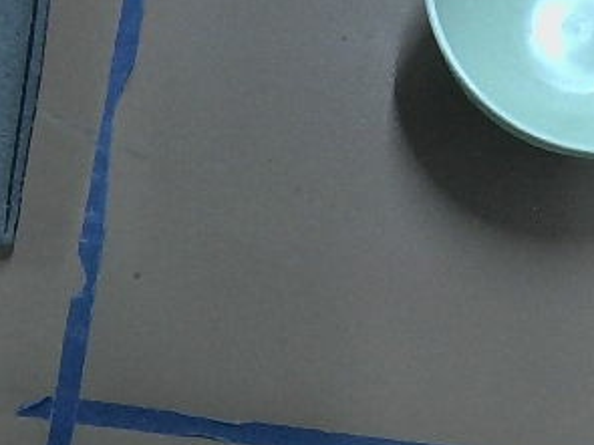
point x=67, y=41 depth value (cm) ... 40.6
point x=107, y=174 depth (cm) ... 39.5
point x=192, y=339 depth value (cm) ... 38.1
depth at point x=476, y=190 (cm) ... 38.1
